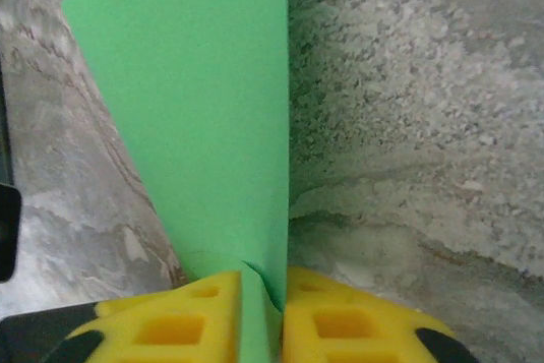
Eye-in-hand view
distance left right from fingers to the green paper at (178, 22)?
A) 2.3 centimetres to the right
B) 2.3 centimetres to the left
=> B) 2.3 centimetres to the left
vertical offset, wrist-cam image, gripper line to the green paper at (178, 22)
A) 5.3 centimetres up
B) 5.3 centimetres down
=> A) 5.3 centimetres up
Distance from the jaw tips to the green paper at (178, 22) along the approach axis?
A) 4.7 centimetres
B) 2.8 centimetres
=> A) 4.7 centimetres
